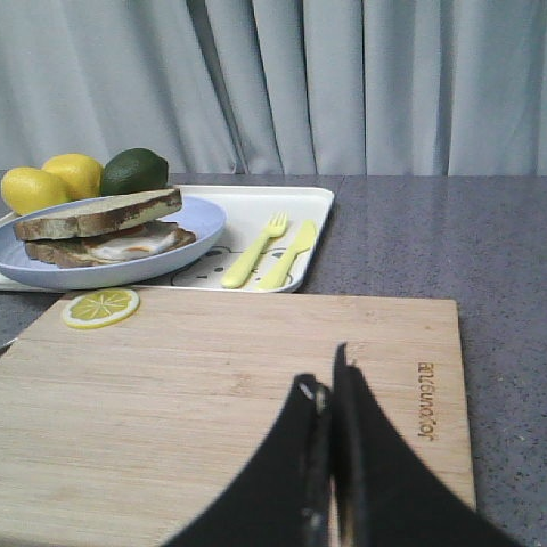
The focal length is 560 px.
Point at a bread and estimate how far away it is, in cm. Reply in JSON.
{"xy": [113, 213], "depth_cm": 47.5}
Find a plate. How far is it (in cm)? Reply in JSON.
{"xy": [202, 217], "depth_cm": 60.3}
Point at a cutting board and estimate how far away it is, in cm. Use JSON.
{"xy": [100, 435], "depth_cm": 33.0}
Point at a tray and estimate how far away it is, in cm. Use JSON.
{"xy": [250, 205], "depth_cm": 68.7}
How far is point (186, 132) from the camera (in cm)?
81.2
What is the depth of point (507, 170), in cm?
75.1
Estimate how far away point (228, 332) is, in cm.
41.8
